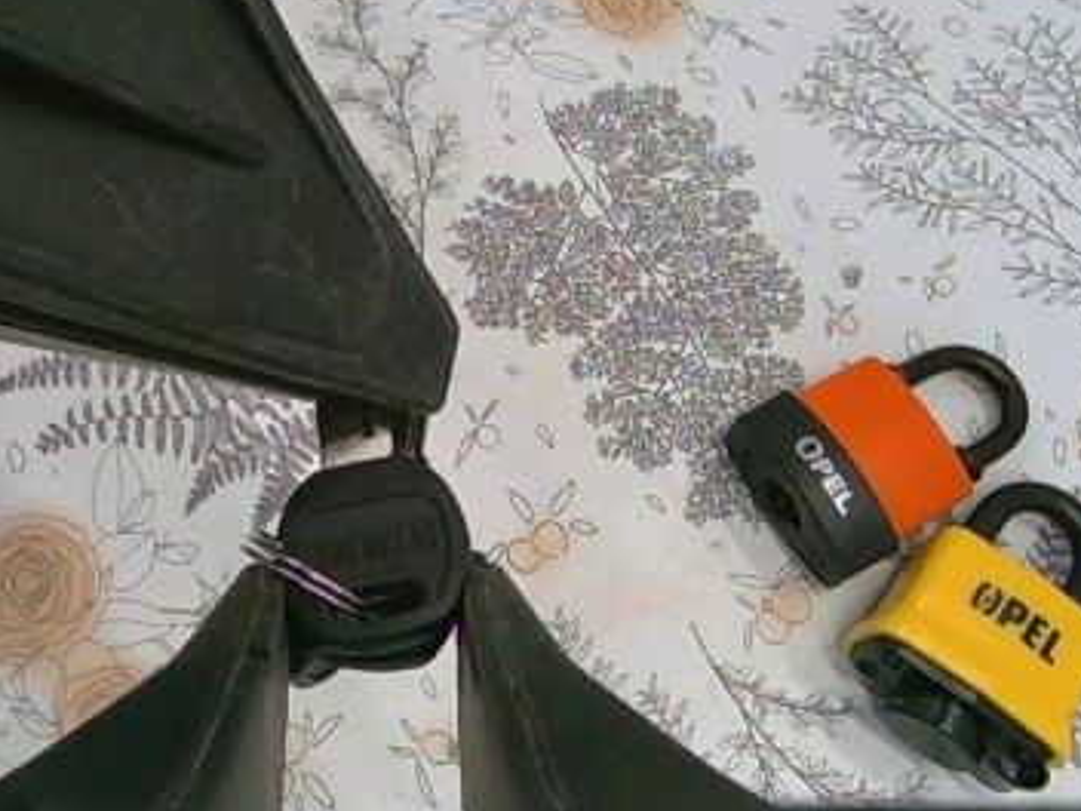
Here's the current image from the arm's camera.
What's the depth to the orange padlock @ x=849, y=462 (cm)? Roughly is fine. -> Roughly 28cm from the viewpoint.
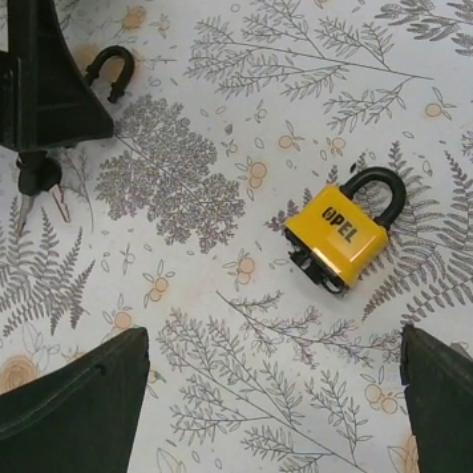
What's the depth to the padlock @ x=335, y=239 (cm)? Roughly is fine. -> Roughly 27cm from the viewpoint.
